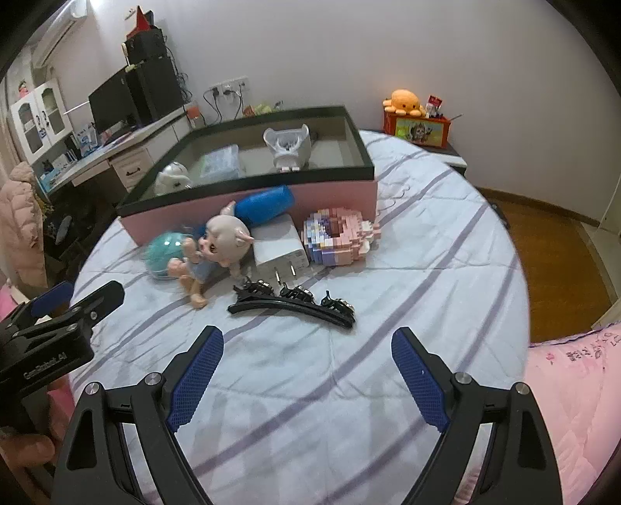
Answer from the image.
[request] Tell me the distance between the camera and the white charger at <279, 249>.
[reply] 7.2 inches
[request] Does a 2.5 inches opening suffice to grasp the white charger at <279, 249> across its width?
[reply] Yes
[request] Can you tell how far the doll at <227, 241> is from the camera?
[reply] 6.7 inches
